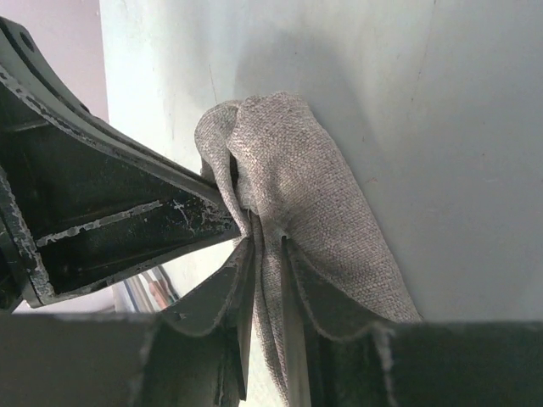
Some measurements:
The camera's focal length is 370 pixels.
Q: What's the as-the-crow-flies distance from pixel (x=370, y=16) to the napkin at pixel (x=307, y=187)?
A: 5.4 cm.
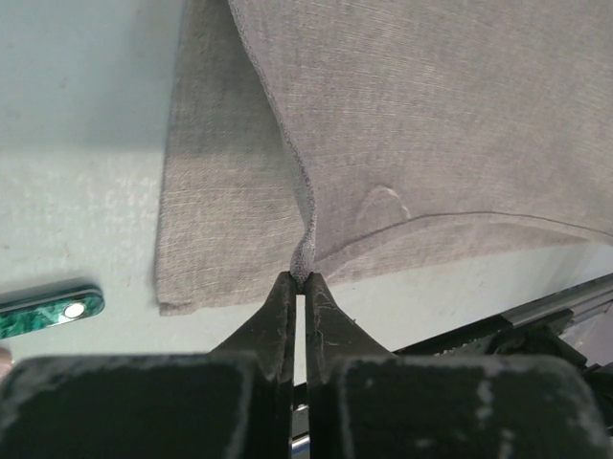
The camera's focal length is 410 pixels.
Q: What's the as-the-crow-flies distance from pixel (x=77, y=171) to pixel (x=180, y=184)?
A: 3.8 cm.
